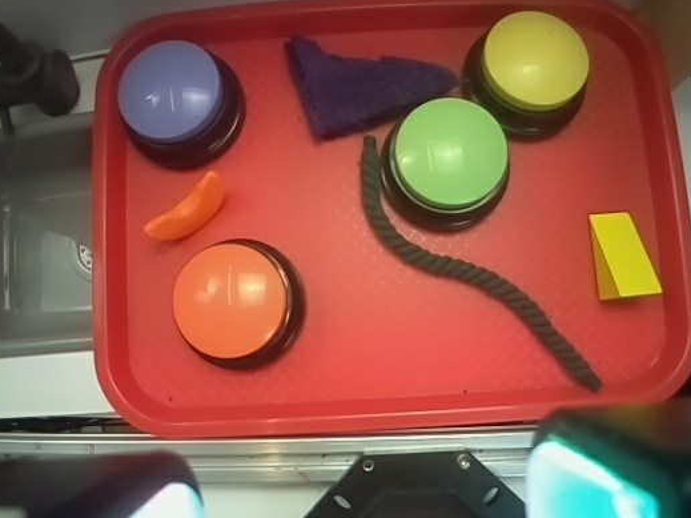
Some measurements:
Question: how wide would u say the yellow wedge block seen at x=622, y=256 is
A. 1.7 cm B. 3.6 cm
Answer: B

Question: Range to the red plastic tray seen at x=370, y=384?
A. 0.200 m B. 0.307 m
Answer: B

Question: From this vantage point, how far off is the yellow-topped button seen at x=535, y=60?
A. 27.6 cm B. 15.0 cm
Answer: A

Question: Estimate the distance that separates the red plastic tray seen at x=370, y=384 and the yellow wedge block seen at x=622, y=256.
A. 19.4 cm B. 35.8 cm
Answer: A

